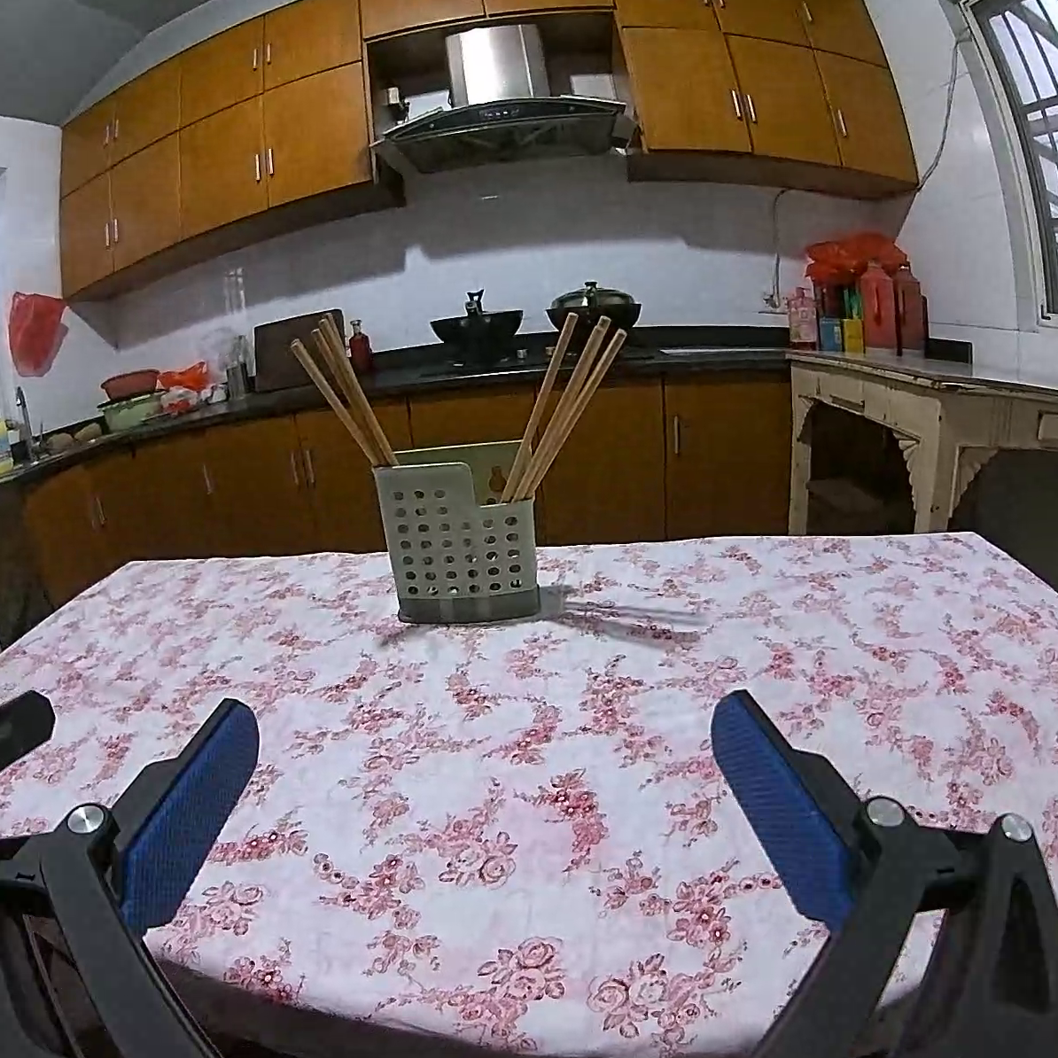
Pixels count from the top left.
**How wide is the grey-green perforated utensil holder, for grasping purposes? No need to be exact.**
12 centimeters

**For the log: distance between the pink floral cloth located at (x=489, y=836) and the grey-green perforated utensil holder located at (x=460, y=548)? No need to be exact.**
25 centimeters

